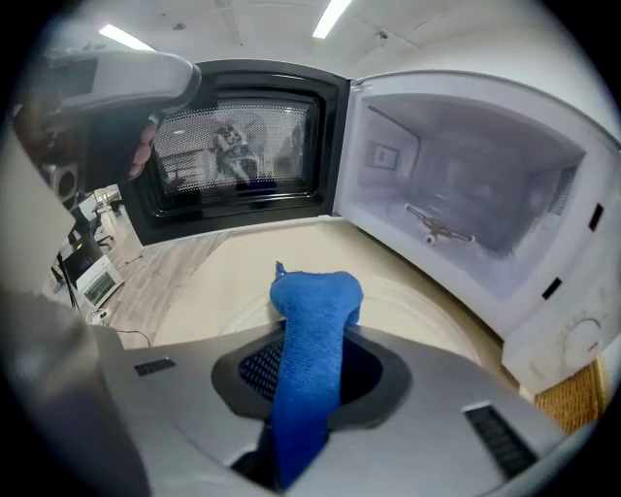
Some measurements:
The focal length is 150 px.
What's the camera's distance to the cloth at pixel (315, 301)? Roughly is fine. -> 9 centimeters
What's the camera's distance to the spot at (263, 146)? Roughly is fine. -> 18 centimeters
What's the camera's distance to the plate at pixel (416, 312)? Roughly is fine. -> 14 centimeters
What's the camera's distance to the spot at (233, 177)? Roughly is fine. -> 19 centimeters
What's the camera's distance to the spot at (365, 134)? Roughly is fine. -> 20 centimeters
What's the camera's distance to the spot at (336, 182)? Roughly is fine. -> 24 centimeters
